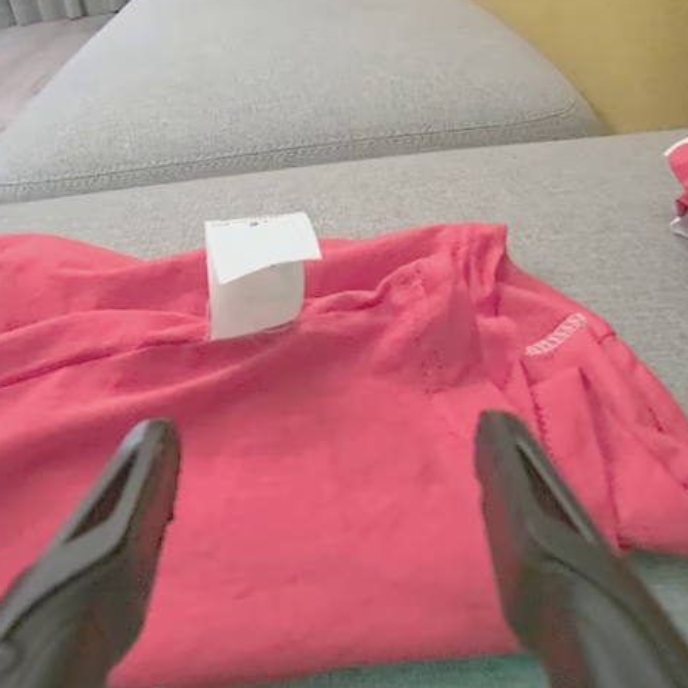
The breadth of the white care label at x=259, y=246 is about 0.9 inches.
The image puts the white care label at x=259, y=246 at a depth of 6.9 inches.
